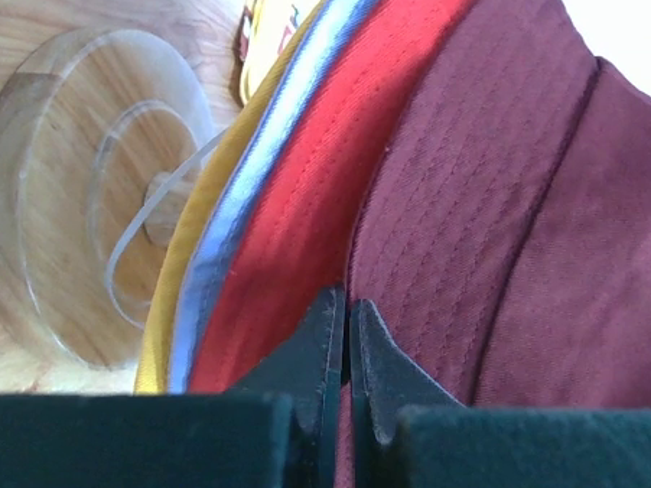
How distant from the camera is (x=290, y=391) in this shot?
0.272 feet

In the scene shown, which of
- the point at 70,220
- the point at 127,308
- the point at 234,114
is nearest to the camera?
the point at 70,220

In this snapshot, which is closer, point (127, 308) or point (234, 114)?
point (127, 308)

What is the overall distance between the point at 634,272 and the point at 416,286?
0.080 metres

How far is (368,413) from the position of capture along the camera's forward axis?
0.072m

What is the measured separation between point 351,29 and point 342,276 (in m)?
0.064

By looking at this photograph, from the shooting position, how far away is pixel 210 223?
133 mm

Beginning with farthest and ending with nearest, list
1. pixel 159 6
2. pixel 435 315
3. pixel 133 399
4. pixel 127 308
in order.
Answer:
pixel 159 6 → pixel 127 308 → pixel 435 315 → pixel 133 399

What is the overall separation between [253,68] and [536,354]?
30.4 centimetres

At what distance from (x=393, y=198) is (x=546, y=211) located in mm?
54

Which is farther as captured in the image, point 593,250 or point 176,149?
point 176,149

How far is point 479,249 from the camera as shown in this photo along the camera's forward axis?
0.164 m

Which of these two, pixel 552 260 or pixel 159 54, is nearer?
pixel 552 260

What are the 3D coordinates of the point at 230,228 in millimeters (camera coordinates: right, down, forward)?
(-22, -4, 135)

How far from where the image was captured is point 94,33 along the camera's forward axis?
0.226 metres

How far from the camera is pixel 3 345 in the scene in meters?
0.219

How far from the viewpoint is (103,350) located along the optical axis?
0.235 metres

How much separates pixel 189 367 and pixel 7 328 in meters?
0.116

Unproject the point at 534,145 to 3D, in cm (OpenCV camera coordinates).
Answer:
(6.6, -3.1, 17.3)

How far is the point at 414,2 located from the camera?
0.150m

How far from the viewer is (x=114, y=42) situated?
22.7 centimetres

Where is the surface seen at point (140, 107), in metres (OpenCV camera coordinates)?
(-0.079, -0.058, 0.243)

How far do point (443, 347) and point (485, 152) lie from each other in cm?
5.9
